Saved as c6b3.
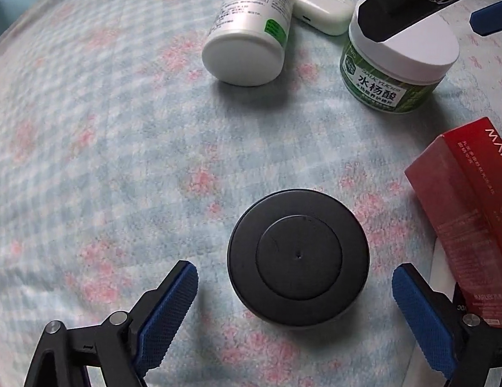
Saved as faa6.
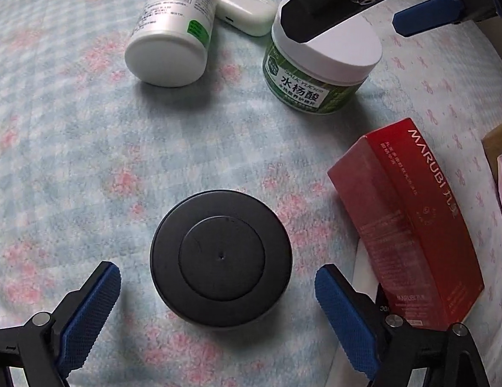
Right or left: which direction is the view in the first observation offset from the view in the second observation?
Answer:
left
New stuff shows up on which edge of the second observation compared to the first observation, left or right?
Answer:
right
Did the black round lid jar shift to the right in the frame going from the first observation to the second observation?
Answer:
no
